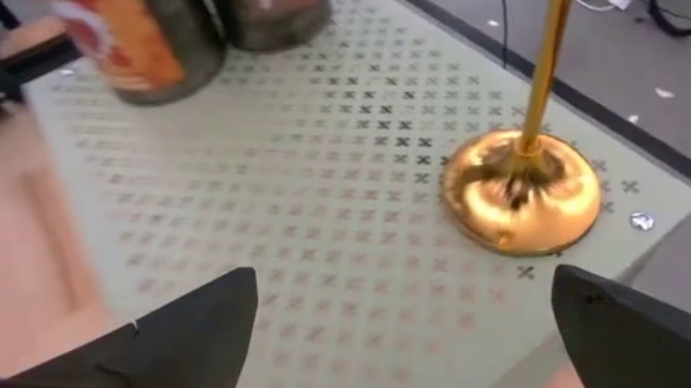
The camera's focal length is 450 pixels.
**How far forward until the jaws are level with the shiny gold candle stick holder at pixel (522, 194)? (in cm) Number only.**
7.7

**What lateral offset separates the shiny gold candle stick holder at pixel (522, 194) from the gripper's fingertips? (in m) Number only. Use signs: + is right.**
0.054

